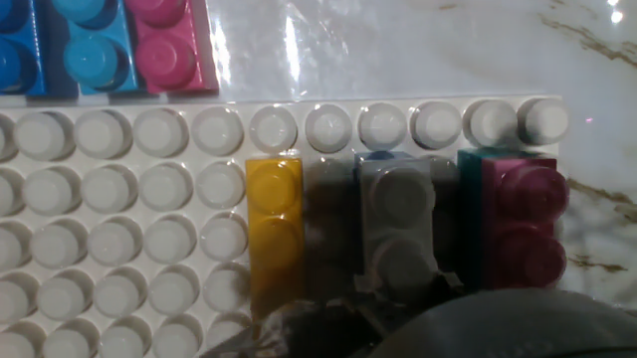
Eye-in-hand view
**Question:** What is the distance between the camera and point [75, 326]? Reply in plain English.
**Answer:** The camera is 26.7 cm from point [75, 326].

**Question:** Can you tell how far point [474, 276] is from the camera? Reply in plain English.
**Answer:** About 22.8 cm from the camera.

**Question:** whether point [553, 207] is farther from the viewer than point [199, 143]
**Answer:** no

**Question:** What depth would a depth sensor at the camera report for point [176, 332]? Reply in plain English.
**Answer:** It's about 26.9 cm away.

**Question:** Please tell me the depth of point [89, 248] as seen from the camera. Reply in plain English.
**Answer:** It's about 25.9 cm away.

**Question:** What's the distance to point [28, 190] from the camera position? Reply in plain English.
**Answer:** Depth: 25.2 cm.

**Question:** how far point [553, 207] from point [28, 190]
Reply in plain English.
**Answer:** Somewhere around 27.2 cm.

